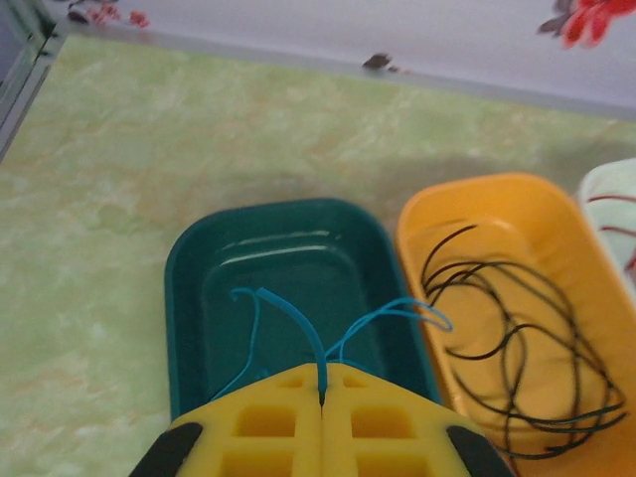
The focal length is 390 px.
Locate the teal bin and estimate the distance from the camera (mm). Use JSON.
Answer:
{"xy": [184, 299], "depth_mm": 281}

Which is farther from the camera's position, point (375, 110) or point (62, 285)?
point (375, 110)

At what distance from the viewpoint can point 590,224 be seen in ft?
1.038

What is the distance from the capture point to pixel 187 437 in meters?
0.060

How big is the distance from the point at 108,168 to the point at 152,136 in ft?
0.169

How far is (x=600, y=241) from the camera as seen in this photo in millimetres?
310

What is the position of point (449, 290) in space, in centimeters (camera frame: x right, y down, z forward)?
(11.7, 4.7, 34.7)

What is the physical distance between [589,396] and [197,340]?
0.318m

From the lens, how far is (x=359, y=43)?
449mm

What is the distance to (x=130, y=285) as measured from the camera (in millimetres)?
322

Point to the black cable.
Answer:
(507, 369)

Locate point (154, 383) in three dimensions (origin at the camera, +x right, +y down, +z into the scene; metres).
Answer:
(-0.124, 0.110, 0.294)

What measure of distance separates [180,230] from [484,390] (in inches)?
11.43

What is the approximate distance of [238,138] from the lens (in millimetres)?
392

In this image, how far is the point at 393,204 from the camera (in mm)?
382

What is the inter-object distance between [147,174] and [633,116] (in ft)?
1.857

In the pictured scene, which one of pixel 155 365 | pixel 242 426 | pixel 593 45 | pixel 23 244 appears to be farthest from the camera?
pixel 593 45

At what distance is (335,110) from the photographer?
421 mm

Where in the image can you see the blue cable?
(299, 318)

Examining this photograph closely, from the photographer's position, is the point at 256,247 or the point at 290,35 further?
the point at 290,35
